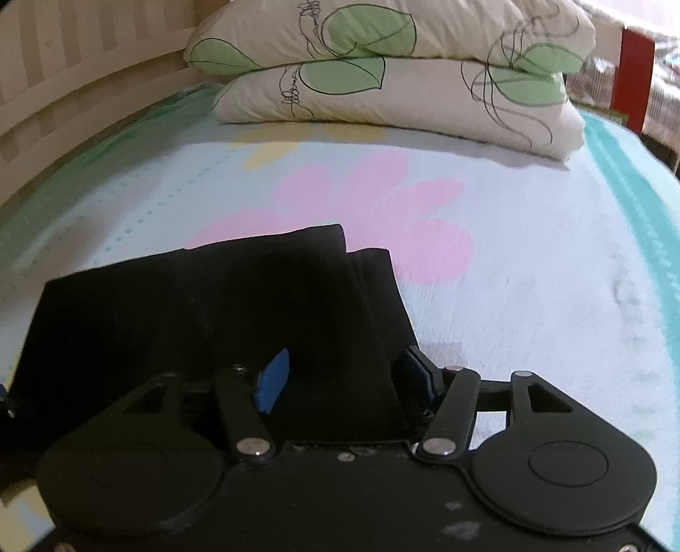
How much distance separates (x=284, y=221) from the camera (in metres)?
0.28

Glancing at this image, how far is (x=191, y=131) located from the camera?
21.18 inches

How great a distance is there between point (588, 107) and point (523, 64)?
0.53 metres

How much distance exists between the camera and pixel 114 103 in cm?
57.9

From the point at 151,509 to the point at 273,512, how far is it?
0.069 feet

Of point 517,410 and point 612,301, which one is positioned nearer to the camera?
point 517,410

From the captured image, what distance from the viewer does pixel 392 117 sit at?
39.6 cm

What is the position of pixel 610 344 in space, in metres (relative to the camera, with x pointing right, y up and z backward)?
(0.181, -0.041, -0.161)

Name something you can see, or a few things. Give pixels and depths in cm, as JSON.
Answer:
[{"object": "pillows", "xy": [382, 85], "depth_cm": 36.7}]

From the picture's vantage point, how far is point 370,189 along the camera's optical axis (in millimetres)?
307

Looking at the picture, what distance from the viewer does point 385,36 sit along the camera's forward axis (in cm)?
32.2

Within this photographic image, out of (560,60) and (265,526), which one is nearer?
(265,526)

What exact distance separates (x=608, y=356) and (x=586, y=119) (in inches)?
26.53

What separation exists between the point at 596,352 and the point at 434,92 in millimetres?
354

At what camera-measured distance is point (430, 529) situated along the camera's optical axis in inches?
1.48

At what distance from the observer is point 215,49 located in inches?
15.42

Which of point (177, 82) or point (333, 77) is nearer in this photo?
point (333, 77)

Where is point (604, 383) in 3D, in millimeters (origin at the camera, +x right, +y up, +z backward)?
(161, -62, -144)
